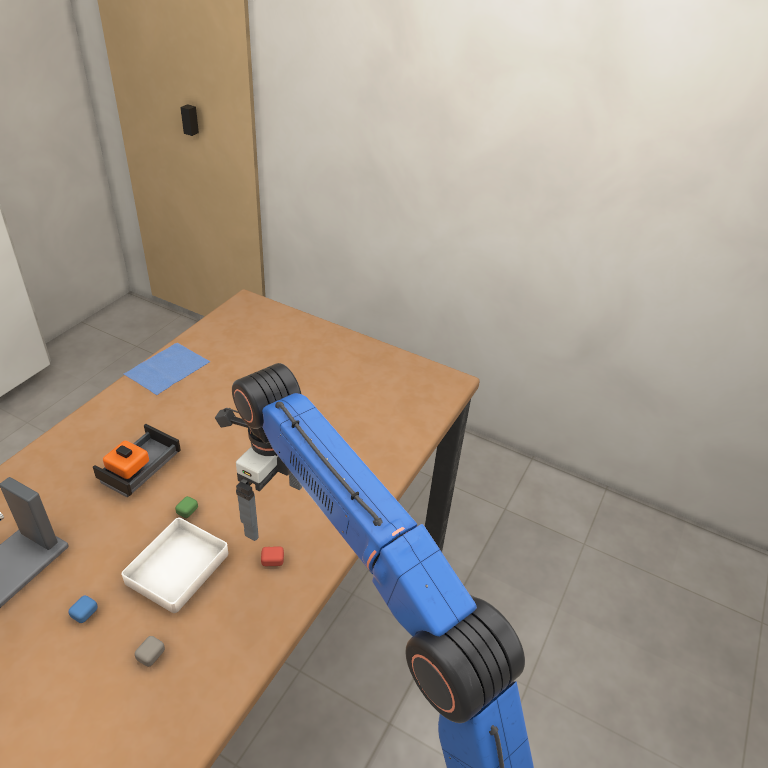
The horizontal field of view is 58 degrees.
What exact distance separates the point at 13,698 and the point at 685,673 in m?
1.844

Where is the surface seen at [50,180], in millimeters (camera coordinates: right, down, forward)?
(-1375, -839, 2853)

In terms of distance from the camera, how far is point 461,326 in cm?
259.7

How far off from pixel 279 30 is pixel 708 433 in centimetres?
196.4

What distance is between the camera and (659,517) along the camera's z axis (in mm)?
2572

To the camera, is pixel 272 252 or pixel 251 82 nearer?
pixel 251 82

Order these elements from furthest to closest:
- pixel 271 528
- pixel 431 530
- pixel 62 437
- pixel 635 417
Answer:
pixel 635 417, pixel 431 530, pixel 62 437, pixel 271 528

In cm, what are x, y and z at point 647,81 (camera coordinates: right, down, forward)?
(70.1, -80.5, 184.2)

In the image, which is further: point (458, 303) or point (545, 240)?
point (458, 303)

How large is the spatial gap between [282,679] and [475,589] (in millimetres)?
682

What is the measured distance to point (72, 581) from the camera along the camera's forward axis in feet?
4.341

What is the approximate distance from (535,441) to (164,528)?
5.499ft

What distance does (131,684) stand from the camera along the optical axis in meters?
1.180

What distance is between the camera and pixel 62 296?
3123 millimetres

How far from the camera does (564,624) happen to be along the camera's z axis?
2210mm

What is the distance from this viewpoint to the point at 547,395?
2.579 m

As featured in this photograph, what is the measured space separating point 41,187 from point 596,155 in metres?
2.180

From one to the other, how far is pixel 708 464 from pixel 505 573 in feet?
2.638

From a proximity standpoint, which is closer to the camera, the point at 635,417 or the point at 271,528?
the point at 271,528

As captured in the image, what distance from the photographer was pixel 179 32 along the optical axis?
246.0 centimetres

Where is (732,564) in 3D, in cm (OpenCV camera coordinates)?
(122.3, 63.3, 242.9)

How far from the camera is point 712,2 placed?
1.679 m

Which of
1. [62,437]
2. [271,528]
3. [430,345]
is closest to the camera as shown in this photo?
[271,528]
